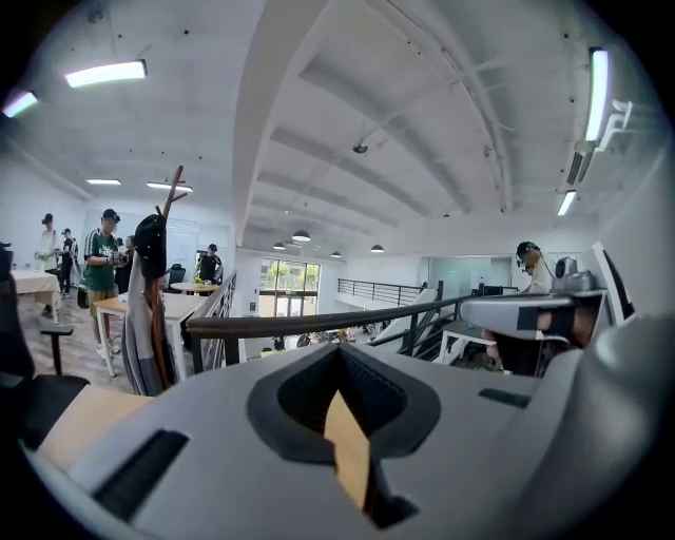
Query: Okay, the spot at pixel (413, 160) versus the spot at pixel (375, 220): which one's closer to the camera?
A: the spot at pixel (413, 160)
B: the spot at pixel (375, 220)
Result: A
Query: quick q: the spot at pixel (283, 168) farther from cam than the spot at pixel (253, 199)?
A: Yes
B: No
Result: B
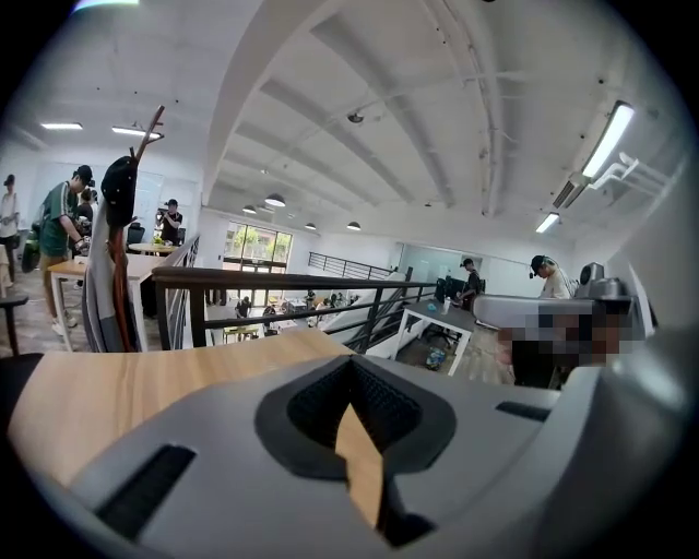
Query: Okay, the spot at pixel (411, 214) versus the spot at pixel (415, 139): which one's closer to the camera?
A: the spot at pixel (411, 214)
B: the spot at pixel (415, 139)
Result: B
Query: quick q: the spot at pixel (441, 145) farther from cam than the spot at pixel (468, 211)?
A: Yes
B: No
Result: B
